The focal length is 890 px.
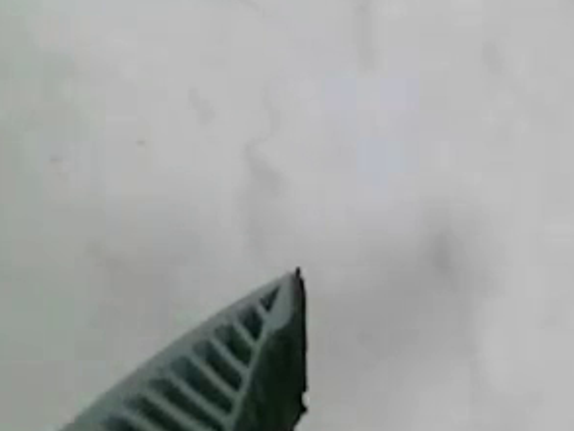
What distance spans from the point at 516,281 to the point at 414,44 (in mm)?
45

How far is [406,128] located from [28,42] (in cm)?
7.6

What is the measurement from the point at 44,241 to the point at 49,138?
0.020 m

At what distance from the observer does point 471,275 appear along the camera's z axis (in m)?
0.153

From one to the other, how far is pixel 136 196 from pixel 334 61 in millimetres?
44

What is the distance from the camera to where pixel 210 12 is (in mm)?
165

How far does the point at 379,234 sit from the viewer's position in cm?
15.6

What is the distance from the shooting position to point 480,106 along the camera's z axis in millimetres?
153

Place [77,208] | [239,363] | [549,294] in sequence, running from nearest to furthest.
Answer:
[239,363], [549,294], [77,208]

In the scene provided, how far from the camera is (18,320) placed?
17.2 centimetres

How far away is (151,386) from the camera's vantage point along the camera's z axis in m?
0.105

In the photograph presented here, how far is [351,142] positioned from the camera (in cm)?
15.8

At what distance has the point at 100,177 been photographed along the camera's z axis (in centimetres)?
16.9

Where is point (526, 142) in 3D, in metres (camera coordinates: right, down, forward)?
(0.041, -0.013, 0.151)

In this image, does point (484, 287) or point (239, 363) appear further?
point (484, 287)

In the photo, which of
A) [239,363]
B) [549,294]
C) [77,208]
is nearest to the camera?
[239,363]

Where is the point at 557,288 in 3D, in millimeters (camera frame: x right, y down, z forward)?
(45, 12, 149)

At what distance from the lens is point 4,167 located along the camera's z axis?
0.570ft

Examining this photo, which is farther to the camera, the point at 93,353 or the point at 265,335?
the point at 93,353

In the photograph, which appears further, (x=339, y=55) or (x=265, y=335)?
(x=339, y=55)

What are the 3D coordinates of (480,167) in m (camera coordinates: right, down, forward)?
(0.034, -0.008, 0.153)

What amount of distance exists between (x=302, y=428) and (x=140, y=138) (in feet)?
0.197
